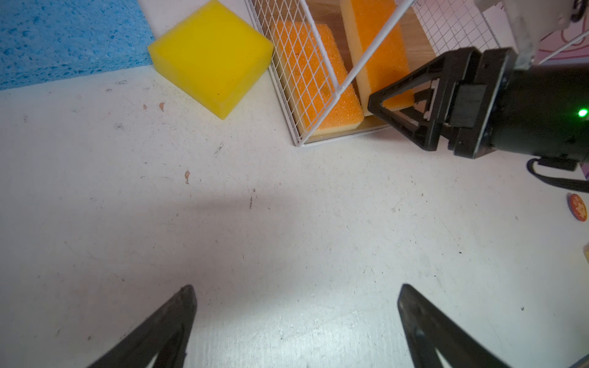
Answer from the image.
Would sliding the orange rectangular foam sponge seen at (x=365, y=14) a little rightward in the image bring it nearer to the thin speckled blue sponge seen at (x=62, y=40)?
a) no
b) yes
a
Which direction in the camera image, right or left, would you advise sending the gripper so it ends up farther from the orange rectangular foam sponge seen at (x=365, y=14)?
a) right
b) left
b
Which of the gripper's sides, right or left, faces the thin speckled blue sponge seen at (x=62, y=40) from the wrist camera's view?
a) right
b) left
b
